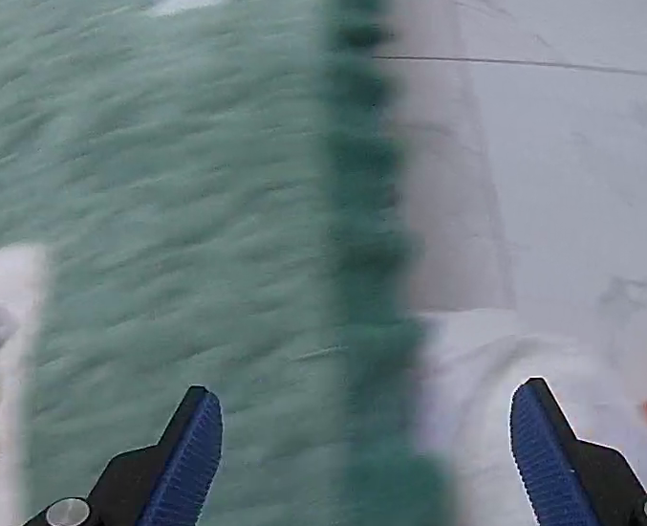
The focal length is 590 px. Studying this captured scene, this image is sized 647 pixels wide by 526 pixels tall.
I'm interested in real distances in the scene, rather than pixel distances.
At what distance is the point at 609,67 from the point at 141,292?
1.071 m

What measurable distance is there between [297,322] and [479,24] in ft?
3.324

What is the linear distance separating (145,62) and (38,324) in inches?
5.51

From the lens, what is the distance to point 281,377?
190 millimetres

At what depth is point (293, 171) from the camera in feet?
0.753

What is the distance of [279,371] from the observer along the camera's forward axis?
0.191 meters

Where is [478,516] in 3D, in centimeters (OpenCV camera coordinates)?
(5.3, 8.9, 18.8)

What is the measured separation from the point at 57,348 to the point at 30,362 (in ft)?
0.044

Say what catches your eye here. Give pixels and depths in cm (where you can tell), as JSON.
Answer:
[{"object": "green patterned bed cover", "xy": [136, 139], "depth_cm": 24.9}, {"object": "white bag", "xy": [500, 393]}]

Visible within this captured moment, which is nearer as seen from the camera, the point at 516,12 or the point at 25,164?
the point at 25,164

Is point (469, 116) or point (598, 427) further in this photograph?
point (469, 116)

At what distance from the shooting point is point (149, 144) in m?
0.245

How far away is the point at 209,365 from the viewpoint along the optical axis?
0.194m

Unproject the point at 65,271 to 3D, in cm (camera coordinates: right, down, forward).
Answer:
(-10.4, 0.3, 22.1)

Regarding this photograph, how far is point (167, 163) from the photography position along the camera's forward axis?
23.9 centimetres

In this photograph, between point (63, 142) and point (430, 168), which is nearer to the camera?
point (63, 142)

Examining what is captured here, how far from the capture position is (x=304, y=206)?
0.221 m

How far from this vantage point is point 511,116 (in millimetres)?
931
